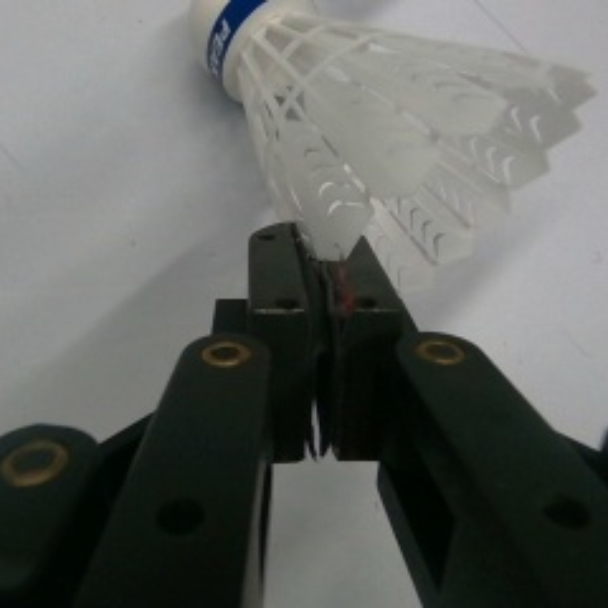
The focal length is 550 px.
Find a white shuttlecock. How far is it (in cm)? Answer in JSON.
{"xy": [406, 122], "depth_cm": 9.5}
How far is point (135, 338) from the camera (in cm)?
11.9
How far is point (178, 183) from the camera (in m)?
0.127
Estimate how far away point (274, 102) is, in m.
0.098
